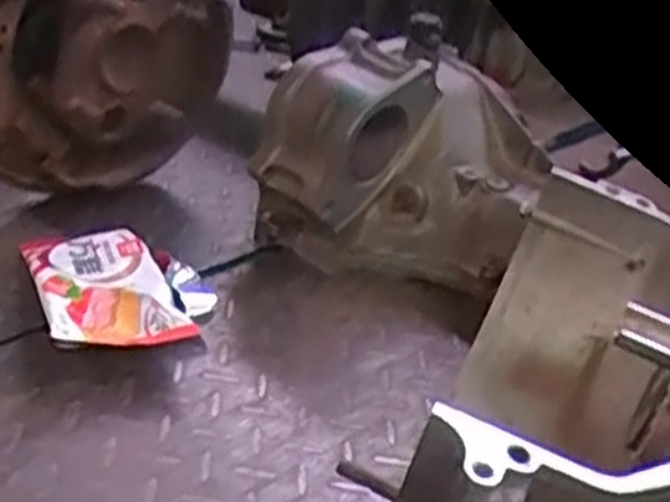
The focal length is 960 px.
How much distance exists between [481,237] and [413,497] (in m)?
0.315

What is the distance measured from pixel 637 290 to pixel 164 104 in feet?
1.302

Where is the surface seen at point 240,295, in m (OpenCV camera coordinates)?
(-0.069, 0.032, 0.694)

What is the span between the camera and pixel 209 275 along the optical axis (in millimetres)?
709

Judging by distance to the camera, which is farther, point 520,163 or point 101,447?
point 520,163

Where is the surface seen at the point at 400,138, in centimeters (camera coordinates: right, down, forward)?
(5.0, -8.6, 73.4)

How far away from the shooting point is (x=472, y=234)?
2.453 feet

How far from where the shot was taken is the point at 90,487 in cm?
50.8

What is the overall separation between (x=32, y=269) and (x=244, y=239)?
18.7cm

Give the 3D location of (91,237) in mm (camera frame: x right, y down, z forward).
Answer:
(-176, -9, 689)

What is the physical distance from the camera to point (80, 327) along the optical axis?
595 mm

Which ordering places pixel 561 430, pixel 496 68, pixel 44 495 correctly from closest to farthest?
pixel 44 495 → pixel 561 430 → pixel 496 68

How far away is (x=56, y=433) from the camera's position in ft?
1.776

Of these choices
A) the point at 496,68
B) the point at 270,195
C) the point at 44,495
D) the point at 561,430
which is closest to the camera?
the point at 44,495

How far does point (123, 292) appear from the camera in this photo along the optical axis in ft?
2.105

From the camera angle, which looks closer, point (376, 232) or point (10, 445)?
point (10, 445)

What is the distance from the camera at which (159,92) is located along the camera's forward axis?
77.0 centimetres

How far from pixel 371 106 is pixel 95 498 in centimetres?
33.0

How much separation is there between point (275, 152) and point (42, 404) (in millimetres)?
273

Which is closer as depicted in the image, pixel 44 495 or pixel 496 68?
pixel 44 495

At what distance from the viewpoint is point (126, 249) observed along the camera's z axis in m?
0.686

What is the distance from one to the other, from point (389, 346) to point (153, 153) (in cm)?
27.1

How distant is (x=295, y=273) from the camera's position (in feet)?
2.371
